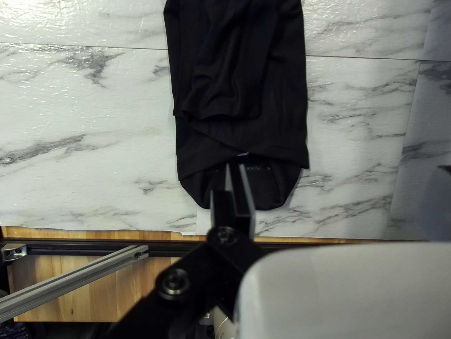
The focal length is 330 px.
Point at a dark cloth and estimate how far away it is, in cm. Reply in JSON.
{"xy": [235, 38], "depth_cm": 41.5}
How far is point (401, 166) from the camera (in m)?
0.51
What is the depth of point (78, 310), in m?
0.57
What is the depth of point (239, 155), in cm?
47.6
